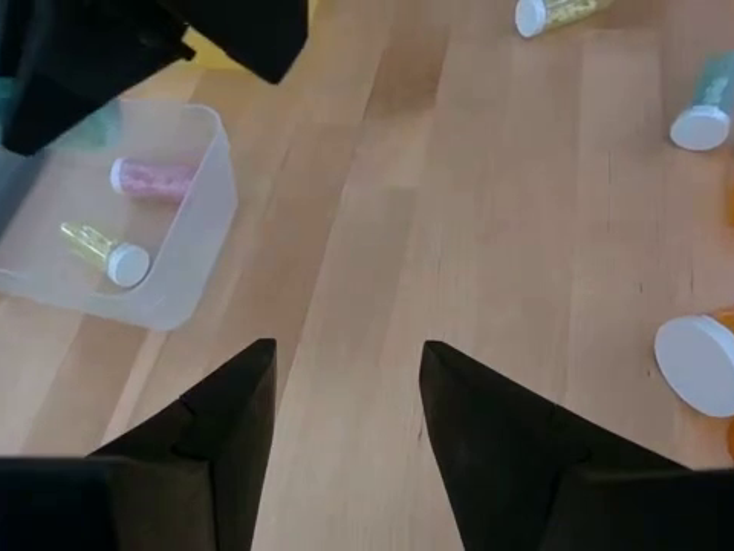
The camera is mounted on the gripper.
**Question:** To shrink the gap between the white cap located at (701, 354) and the pink vial, which way in the picture should the white cap located at (701, 354) be slid, right or left?
**Answer:** left

**Question:** Which side of the pink vial do I nudge, right or left, so it ends up closer to the middle of the image?
**Answer:** left

**Question:** Compared with the pink vial, does the white cap located at (701, 354) need the focus ring turned more toward minimum focus?
**Answer:** yes

